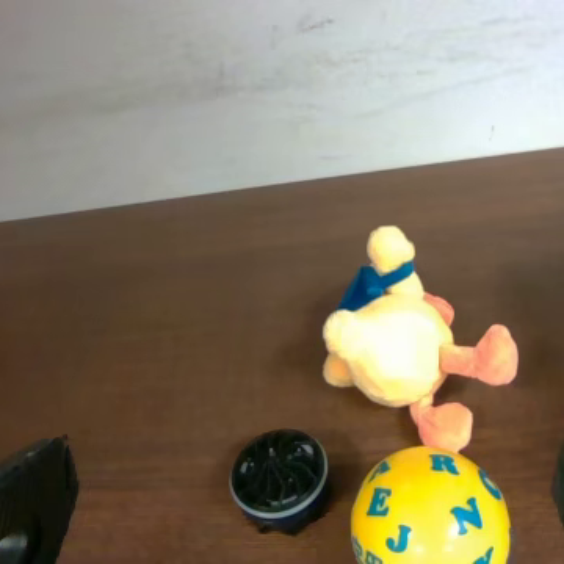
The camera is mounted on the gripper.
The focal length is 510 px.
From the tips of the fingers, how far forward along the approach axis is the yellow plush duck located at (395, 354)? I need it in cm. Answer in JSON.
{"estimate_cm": 16.8}
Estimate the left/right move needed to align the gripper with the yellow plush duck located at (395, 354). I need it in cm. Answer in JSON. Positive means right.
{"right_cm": 4.3}
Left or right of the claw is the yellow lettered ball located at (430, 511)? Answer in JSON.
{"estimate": "right"}
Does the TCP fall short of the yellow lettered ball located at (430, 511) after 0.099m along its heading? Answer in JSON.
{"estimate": false}
